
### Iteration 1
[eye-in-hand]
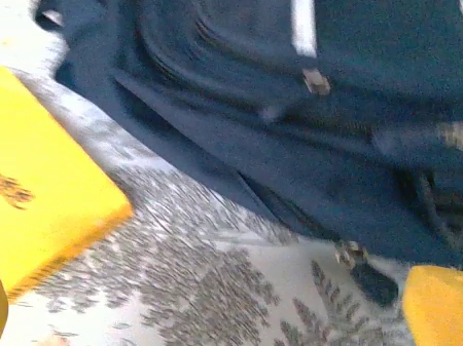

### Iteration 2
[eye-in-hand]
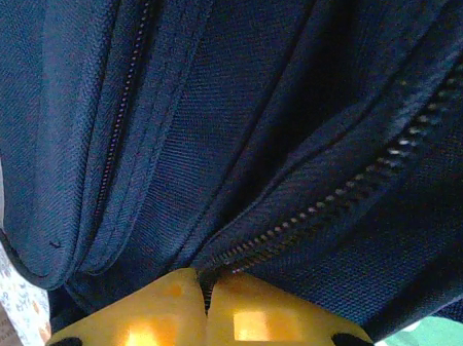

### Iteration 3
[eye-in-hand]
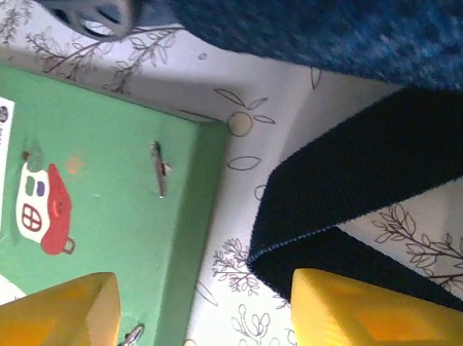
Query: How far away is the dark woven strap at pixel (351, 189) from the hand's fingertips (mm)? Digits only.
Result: 42
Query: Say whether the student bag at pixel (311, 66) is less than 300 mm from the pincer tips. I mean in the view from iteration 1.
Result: Yep
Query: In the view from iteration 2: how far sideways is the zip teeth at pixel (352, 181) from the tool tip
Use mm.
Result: right 23
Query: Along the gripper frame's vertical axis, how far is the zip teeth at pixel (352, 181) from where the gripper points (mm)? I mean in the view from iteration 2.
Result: up 38
